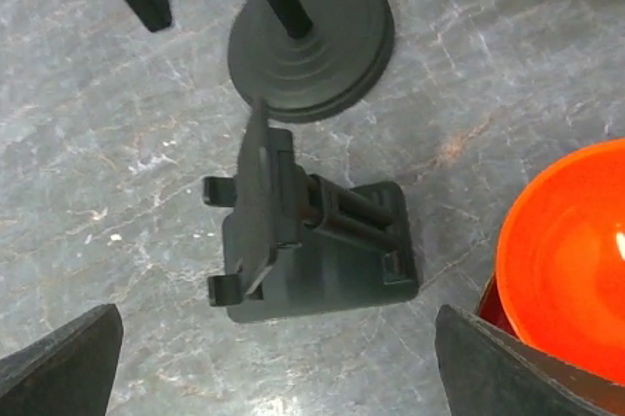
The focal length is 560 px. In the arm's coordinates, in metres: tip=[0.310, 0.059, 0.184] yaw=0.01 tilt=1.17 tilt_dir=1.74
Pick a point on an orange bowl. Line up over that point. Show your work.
Orange bowl: pixel (620, 256)
Going straight down, the gripper lands at: (391, 358)
Error right in the picture ≈ 0.111 m
Error up in the picture ≈ 0.039 m
Picture right, in the arm's axes = (cos(yaw), sin(yaw)) = (cos(0.01), sin(0.01)) = (1.000, 0.010)
Picture up, in the arm's axes = (-sin(yaw), cos(yaw)) = (-0.010, 1.000)
Move = error right * picture right + error up * picture up = 0.111 * (1.000, 0.010) + 0.039 * (-0.010, 1.000) = (0.111, 0.040) m
Goal = tip + move = (0.310, 0.059) + (0.111, 0.040) = (0.421, 0.099) m
Length of the move = sqrt(0.111^2 + 0.040^2) = 0.118 m
Lined up before the move (within 0.02 m)? 0.118 >= 0.02, so no
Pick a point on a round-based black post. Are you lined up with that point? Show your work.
Round-based black post: pixel (313, 36)
Going straight down, the gripper lands at: (391, 358)
Error right in the picture ≈ -0.033 m
Error up in the picture ≈ 0.197 m
Picture right, in the arm's axes = (cos(yaw), sin(yaw)) = (cos(0.01), sin(0.01)) = (1.000, 0.010)
Picture up, in the arm's axes = (-sin(yaw), cos(yaw)) = (-0.010, 1.000)
Move = error right * picture right + error up * picture up = -0.033 * (1.000, 0.010) + 0.197 * (-0.010, 1.000) = (-0.035, 0.197) m
Goal = tip + move = (0.310, 0.059) + (-0.035, 0.197) = (0.275, 0.256) m
Length of the move = sqrt((-0.035)^2 + 0.197^2) = 0.200 m
Lined up (within 0.02 m)? 0.200 >= 0.02, so no
